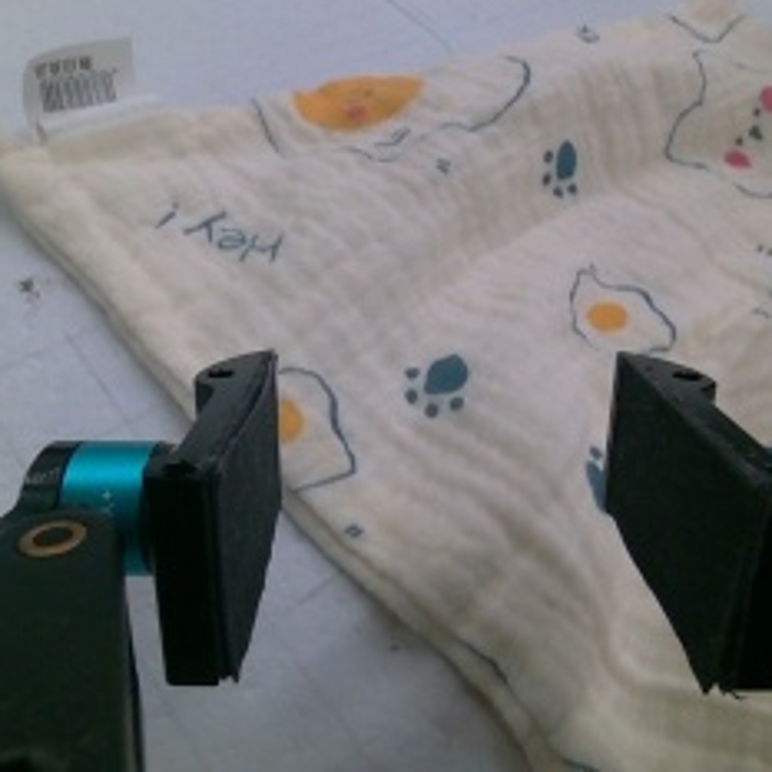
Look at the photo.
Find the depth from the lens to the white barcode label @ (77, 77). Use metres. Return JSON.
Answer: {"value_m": 0.198}
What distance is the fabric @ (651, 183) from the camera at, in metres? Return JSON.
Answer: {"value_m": 0.217}
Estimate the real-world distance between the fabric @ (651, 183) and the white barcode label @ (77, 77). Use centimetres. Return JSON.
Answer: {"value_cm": 16.9}
